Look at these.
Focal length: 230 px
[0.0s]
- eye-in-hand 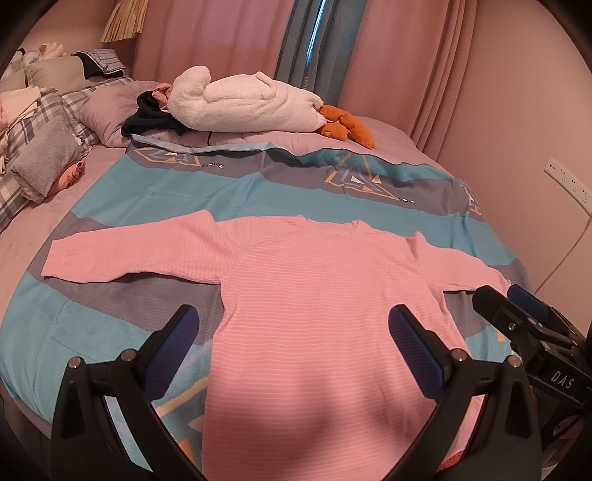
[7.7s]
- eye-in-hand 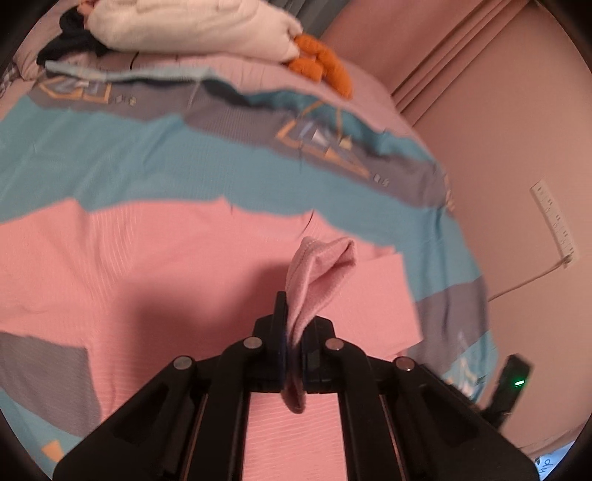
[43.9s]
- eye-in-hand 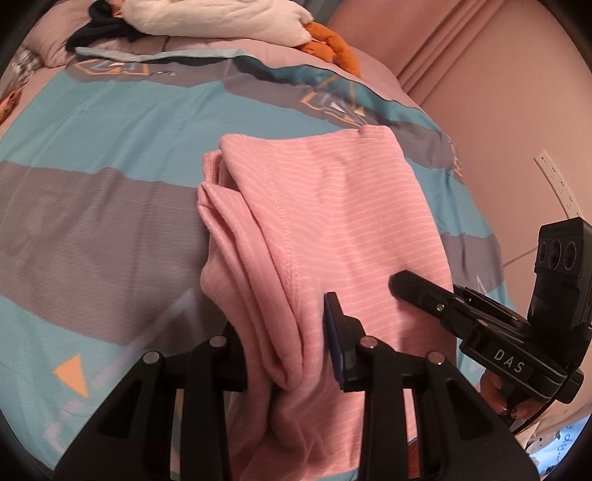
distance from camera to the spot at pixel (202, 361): 0.065 metres
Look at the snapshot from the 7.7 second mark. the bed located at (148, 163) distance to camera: 0.232 metres
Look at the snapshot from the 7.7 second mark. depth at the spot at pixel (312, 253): 0.116 metres
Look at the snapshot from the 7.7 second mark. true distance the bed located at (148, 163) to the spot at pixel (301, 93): 0.334 metres
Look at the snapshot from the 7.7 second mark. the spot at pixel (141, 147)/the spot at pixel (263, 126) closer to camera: the spot at pixel (141, 147)
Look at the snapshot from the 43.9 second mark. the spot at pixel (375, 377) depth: 0.060 metres
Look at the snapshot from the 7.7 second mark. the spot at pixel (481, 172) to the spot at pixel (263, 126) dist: 1.199 metres
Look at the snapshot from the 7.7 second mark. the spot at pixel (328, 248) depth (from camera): 0.120 metres
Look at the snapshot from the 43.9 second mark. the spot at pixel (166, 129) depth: 0.239 metres
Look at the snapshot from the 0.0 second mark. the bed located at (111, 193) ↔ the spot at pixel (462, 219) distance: 0.988 metres
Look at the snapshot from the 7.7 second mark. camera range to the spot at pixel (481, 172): 0.895 metres
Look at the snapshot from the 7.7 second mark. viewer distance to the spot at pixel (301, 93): 0.402 metres
